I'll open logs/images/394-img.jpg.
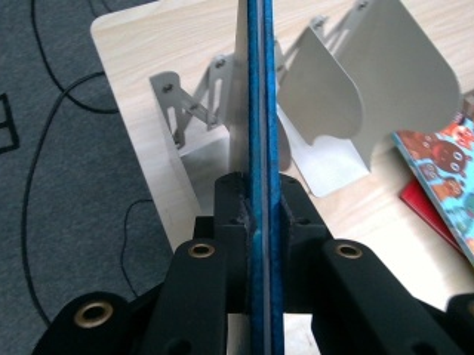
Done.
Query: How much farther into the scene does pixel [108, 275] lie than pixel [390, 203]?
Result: Depth difference is 0.524 m.
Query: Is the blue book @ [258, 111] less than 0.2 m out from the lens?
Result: Yep
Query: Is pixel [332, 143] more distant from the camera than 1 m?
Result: Nope
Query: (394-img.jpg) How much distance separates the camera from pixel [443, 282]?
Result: The camera is 0.393 m from pixel [443, 282].
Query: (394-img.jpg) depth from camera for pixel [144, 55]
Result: The depth is 0.429 m.
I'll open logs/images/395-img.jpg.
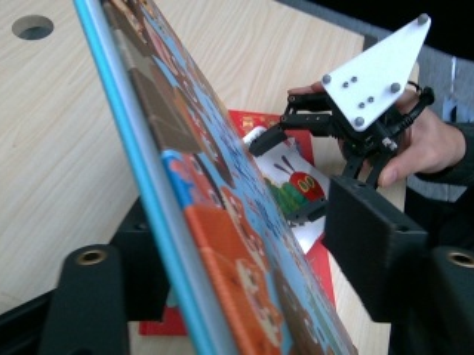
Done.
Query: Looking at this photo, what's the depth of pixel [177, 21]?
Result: Its depth is about 0.463 m.
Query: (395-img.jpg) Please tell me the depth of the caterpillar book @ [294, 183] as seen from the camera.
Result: I'd say 0.338 m.
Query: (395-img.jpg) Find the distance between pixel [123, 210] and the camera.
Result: 0.313 m from the camera.
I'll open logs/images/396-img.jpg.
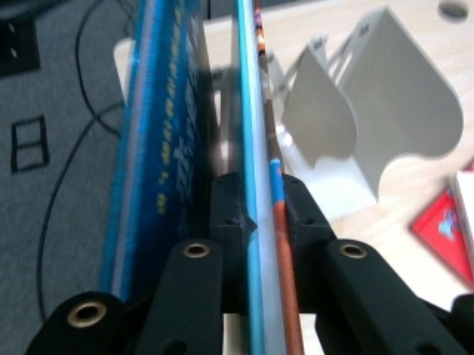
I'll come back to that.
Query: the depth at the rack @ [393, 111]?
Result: Estimated at 0.325 m.
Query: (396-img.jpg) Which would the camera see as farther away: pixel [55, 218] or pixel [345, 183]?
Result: I think pixel [55, 218].
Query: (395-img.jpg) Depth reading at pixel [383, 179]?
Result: Somewhere near 0.268 m.
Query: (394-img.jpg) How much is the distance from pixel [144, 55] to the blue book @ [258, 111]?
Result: About 0.392 m.
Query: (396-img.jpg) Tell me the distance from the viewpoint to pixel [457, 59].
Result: It's about 0.503 m away.
